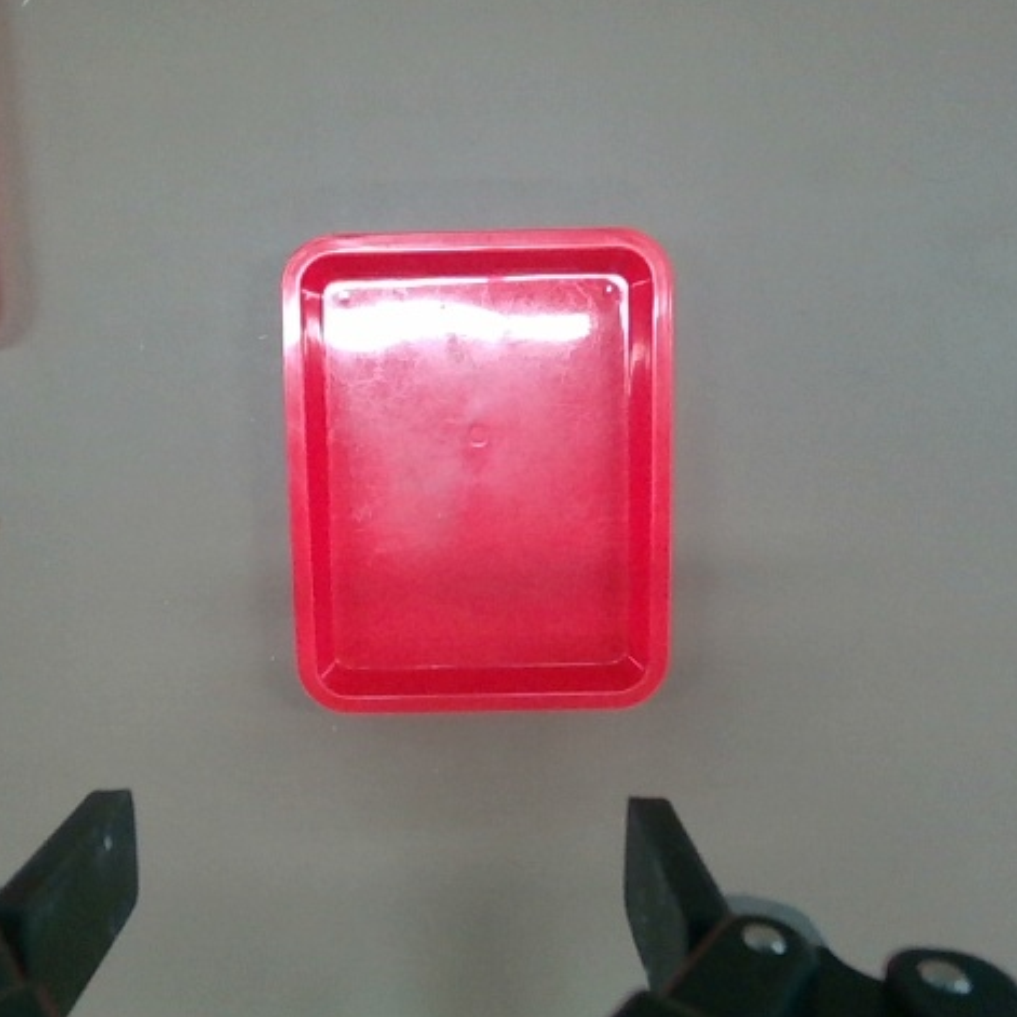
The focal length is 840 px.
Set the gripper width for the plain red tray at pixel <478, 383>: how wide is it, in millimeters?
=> Approx. 260 millimeters.
